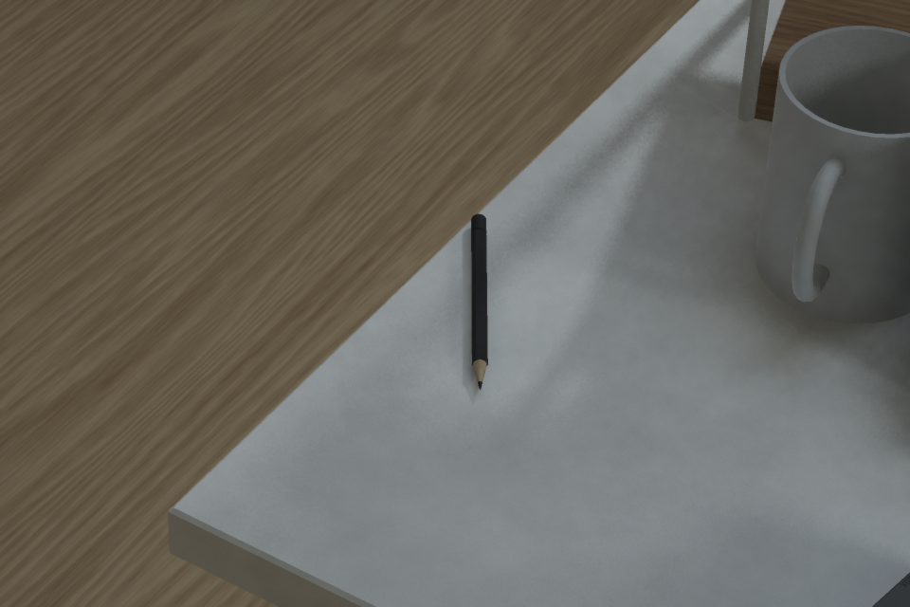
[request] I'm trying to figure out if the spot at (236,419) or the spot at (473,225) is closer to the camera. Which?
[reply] The spot at (473,225)
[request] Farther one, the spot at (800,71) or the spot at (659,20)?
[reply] The spot at (659,20)
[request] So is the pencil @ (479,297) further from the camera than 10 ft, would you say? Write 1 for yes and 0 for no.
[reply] 0
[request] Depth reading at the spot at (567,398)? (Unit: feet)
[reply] 4.5 ft
